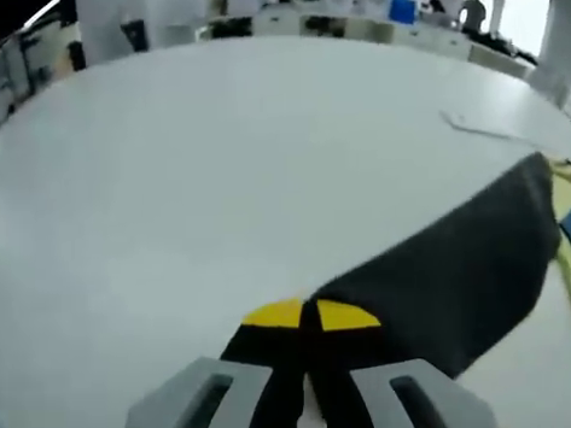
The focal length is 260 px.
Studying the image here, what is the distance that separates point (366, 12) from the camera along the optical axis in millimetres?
1626

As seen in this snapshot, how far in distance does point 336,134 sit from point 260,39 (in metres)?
0.653

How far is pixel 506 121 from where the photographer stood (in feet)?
1.077

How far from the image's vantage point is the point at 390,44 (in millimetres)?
1703

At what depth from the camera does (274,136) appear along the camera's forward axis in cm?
27.8

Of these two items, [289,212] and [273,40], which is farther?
[273,40]

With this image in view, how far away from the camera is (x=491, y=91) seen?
1.459 ft

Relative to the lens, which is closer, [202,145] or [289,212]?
[289,212]

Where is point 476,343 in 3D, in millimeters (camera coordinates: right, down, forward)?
(109, 81, 106)

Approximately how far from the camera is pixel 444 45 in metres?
1.555

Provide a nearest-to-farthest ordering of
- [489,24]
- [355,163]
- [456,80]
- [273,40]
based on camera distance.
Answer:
[355,163], [456,80], [273,40], [489,24]

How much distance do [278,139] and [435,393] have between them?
26.8cm

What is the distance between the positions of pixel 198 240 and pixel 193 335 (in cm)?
7.4

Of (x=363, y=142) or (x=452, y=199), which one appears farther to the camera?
(x=363, y=142)

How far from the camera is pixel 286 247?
18.2cm

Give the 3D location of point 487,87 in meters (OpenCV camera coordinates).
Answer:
(0.530, -0.326, 0.459)

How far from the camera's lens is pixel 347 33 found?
3612 millimetres

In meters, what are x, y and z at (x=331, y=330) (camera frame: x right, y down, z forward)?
(0.016, 0.043, 0.085)

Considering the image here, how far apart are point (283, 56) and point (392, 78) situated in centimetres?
26.8

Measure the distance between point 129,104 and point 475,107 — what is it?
0.655 m

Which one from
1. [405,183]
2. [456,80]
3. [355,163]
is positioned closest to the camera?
[405,183]

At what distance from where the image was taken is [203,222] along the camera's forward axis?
0.200 meters

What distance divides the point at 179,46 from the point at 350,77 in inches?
27.82
